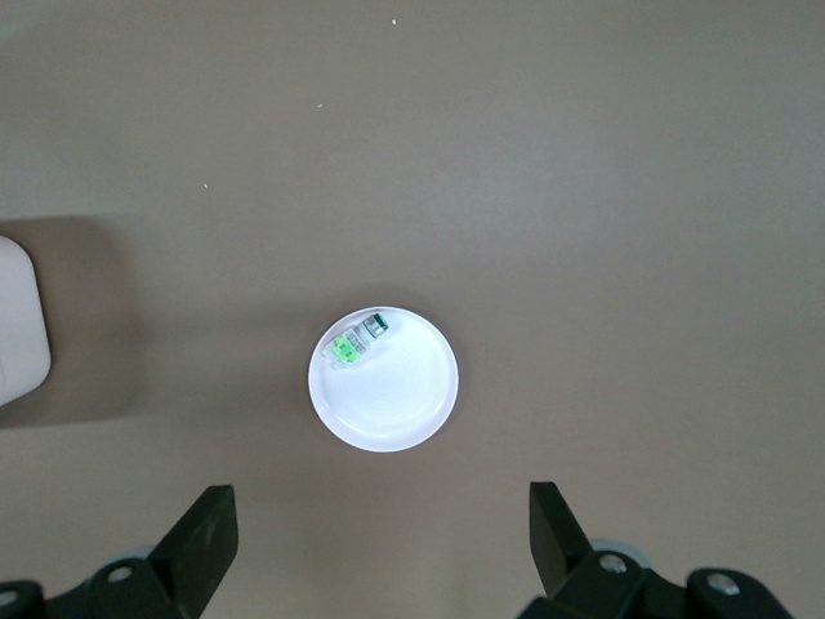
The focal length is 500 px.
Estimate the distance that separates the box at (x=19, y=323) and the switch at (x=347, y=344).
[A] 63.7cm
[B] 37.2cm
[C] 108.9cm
[B]
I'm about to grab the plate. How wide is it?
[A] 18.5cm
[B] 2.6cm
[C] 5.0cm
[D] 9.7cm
[A]
